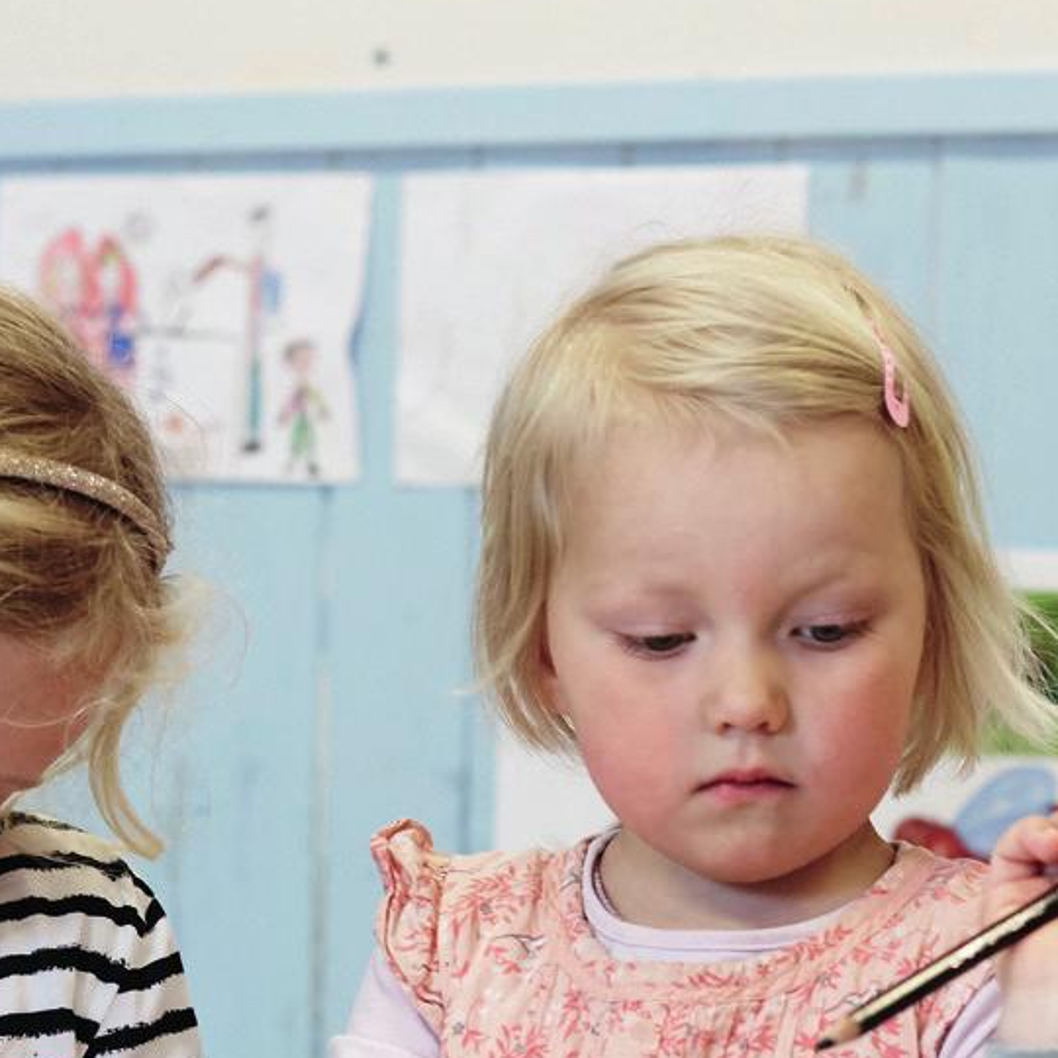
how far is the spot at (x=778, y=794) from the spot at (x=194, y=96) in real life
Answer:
The spot at (x=194, y=96) and the spot at (x=778, y=794) are 4 feet apart.
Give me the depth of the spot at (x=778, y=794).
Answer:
The spot at (x=778, y=794) appears at a camera distance of 5 feet.
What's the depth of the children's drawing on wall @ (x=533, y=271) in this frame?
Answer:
In this image, the depth of the children's drawing on wall @ (x=533, y=271) is roughly 8 feet.
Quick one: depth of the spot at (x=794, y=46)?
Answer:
The camera is separated from the spot at (x=794, y=46) by 8 feet.
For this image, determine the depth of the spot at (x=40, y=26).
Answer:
The spot at (x=40, y=26) lies at roughly 9 feet from the camera.
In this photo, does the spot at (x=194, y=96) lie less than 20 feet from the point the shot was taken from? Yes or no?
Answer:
yes
